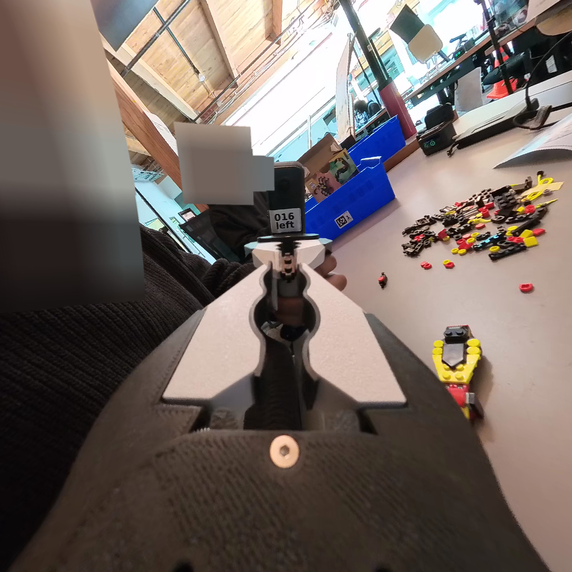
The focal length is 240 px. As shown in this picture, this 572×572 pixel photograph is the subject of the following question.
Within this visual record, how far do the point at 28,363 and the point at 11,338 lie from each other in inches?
0.78

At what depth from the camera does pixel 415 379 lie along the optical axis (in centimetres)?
6.9

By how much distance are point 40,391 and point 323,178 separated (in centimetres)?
69.5

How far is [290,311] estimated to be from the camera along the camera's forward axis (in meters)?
0.261

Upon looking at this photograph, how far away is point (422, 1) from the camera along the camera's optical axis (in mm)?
4089

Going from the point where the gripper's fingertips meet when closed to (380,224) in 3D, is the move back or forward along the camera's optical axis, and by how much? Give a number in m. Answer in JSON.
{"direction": "forward", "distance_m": 0.373}

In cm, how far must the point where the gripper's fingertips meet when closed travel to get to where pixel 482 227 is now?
29.5

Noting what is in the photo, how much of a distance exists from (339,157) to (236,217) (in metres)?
0.760

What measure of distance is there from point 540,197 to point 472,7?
6059 mm

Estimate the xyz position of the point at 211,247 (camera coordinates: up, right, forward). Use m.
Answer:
(0.244, -0.475, 1.529)

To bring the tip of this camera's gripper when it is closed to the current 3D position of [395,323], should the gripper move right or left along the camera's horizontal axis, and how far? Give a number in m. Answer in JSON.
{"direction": "right", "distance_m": 0.124}

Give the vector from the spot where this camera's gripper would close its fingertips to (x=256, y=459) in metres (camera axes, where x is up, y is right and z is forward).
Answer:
(-0.050, -0.006, -0.104)

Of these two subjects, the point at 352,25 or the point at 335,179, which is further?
the point at 352,25

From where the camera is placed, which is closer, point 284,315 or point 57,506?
point 57,506

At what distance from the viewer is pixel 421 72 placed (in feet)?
12.543

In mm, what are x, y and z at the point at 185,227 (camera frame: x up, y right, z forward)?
(366, -623, 1492)

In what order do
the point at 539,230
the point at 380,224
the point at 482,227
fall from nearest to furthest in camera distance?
the point at 539,230
the point at 482,227
the point at 380,224

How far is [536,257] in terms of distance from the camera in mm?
224

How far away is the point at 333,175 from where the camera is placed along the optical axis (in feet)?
2.216

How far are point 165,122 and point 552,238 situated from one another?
247.74 inches

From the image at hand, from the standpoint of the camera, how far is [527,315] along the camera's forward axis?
190 millimetres

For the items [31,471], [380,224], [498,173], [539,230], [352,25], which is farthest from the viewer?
[352,25]

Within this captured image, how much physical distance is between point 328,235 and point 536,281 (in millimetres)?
467

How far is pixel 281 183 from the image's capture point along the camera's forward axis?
274 mm

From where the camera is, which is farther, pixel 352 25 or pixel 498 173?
pixel 352 25

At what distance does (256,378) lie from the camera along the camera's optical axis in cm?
7.0

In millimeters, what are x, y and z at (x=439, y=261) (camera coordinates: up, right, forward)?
(31, 195, 306)
